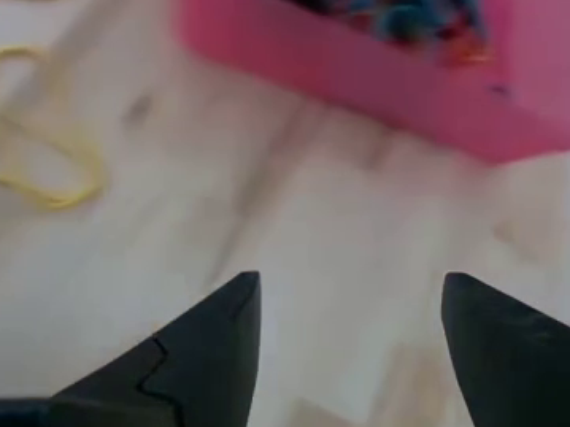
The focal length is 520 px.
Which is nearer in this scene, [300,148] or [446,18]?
[300,148]

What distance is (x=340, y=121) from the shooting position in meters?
0.292

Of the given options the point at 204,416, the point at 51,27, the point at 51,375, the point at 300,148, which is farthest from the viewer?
the point at 300,148

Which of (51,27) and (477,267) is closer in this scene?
(51,27)

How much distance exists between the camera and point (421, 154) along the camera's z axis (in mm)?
309

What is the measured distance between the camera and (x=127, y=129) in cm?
24.3

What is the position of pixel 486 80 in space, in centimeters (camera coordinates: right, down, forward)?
(14.1, -9.3, 35.0)

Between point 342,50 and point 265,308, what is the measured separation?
0.129 meters

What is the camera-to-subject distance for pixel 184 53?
26.4 centimetres

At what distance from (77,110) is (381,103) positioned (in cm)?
15.8

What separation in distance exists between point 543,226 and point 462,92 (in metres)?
0.130

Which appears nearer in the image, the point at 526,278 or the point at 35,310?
the point at 35,310

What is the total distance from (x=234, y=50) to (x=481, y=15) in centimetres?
20.2

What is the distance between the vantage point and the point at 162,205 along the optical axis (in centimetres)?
24.0

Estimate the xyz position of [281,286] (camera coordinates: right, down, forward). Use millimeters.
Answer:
(-1, 36, 253)

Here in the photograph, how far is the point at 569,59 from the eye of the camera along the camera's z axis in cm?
32.4

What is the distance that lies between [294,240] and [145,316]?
0.265 feet

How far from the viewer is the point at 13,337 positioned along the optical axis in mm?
204

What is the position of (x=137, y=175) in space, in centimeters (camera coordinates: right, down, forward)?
(-6.8, -1.8, 23.9)

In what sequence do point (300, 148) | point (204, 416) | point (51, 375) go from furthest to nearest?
1. point (300, 148)
2. point (51, 375)
3. point (204, 416)

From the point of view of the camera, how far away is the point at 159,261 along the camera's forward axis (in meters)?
0.233

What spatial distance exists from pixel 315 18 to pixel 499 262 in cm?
18.7

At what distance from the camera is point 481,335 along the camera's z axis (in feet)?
0.281
